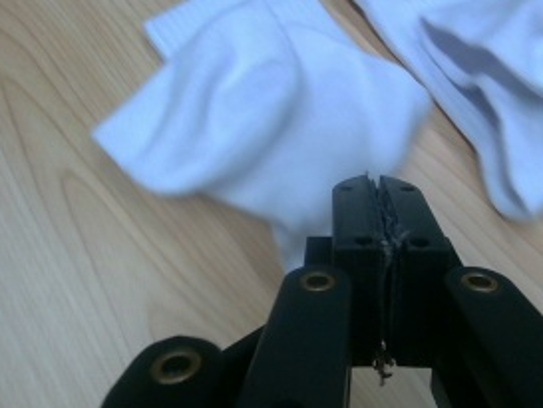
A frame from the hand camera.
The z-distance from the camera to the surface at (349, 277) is 7 centimeters.
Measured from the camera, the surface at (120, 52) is 18 centimeters away.
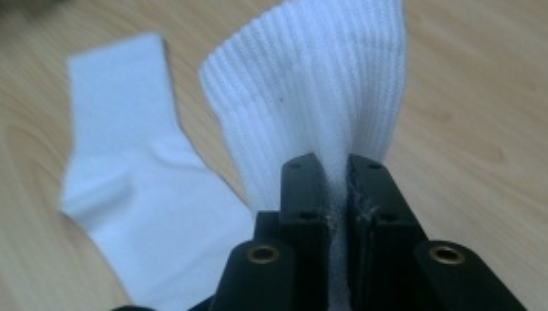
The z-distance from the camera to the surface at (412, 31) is 31 centimeters.
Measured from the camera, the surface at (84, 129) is 29 centimeters away.
